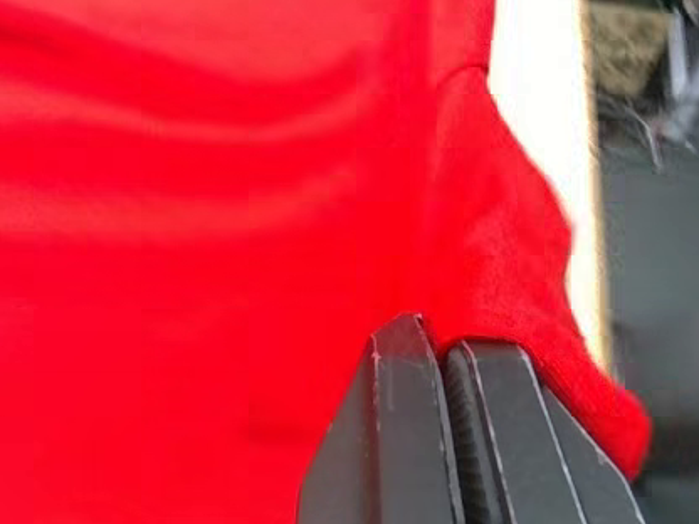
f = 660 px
Input: Which one is closer up, the point at (320, 204) or the point at (508, 293)?
Output: the point at (508, 293)
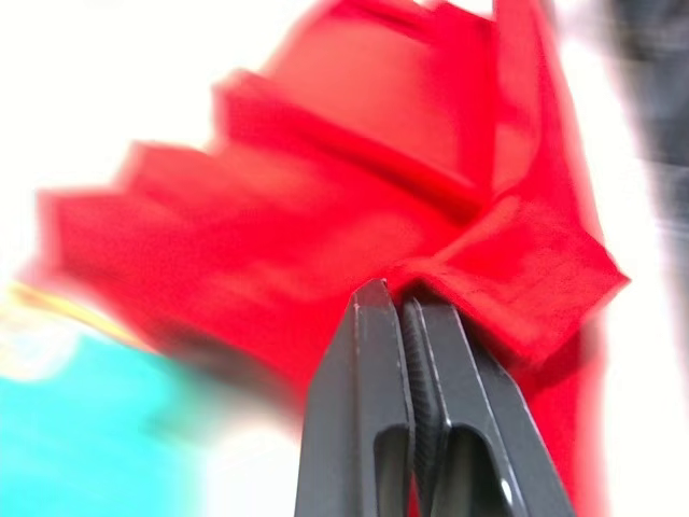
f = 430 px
Input: Which one is closer up, the point at (399, 30) or the point at (360, 163)?
Output: the point at (360, 163)
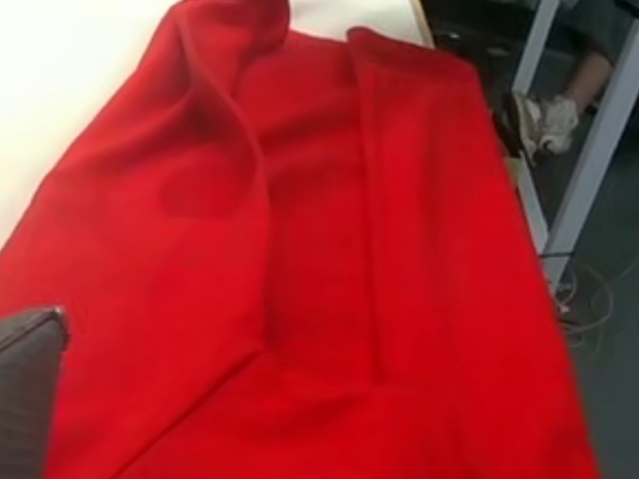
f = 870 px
Input: Which one is closer up, the point at (38, 335) or the point at (471, 398)?
Output: the point at (38, 335)
